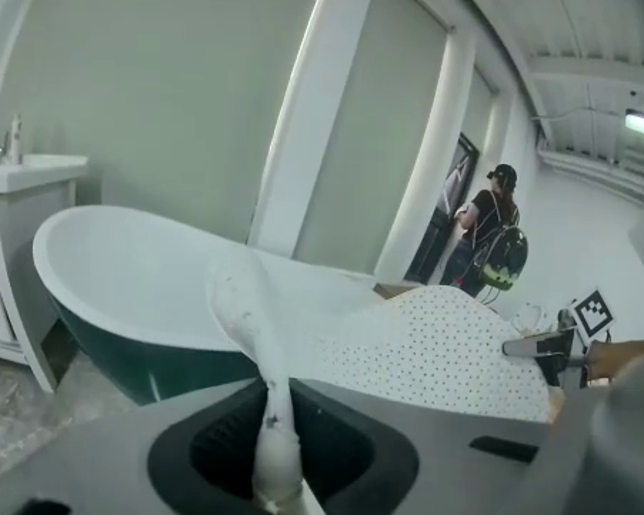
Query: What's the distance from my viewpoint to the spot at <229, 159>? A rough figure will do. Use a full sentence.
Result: The range from the camera to the spot at <229, 159> is 933 mm.
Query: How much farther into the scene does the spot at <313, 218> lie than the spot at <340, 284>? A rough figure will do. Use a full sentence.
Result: The range offset of the spot at <313, 218> beyond the spot at <340, 284> is 208 mm.
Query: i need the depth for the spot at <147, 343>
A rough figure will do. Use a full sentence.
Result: The distance from the camera to the spot at <147, 343> is 241 mm.
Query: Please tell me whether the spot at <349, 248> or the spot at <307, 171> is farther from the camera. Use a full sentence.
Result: Of the spot at <349, 248> and the spot at <307, 171>, the more distant from the viewpoint is the spot at <349, 248>.
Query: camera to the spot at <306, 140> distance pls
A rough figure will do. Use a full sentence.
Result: Relative to the camera, the spot at <306, 140> sits at a depth of 965 mm.
